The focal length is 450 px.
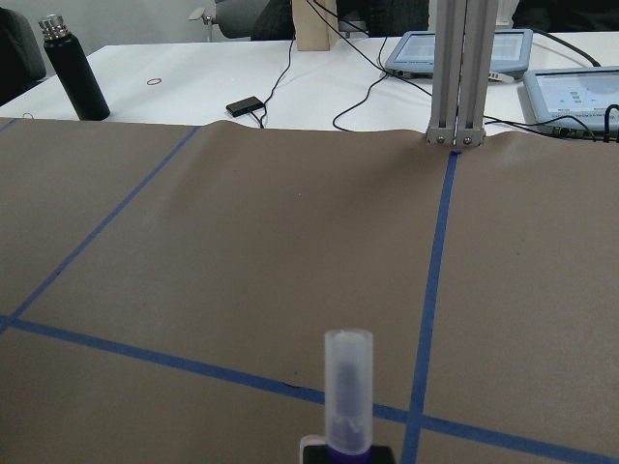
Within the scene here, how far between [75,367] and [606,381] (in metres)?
0.431

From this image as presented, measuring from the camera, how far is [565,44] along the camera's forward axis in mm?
994

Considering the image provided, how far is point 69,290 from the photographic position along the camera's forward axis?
0.473 meters

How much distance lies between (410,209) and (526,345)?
0.194m

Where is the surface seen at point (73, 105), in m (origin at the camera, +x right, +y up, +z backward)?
(-0.538, 0.285, -1.017)

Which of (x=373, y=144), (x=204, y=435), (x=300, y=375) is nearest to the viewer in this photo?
(x=204, y=435)

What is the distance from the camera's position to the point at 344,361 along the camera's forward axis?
14.6 cm

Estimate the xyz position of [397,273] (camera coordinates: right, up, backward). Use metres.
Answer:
(0.085, -0.041, -0.429)

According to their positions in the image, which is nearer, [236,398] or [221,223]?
[236,398]

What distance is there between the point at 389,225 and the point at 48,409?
14.07 inches

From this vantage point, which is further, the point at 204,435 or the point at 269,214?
the point at 269,214

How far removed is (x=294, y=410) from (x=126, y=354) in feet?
0.549

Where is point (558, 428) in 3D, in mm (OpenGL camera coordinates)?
(170, -136, -304)

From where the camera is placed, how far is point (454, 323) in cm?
37.9

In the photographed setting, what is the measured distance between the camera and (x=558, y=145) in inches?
21.53

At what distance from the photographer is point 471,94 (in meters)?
0.527

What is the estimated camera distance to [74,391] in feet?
1.242

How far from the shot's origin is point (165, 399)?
1.183 feet

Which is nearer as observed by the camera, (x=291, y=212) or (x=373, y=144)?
(x=291, y=212)

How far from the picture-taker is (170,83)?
1168 mm

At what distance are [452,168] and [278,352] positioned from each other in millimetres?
312

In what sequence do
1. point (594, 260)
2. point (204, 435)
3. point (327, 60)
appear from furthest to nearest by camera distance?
point (327, 60) > point (594, 260) > point (204, 435)

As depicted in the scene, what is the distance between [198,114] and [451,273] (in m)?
0.761
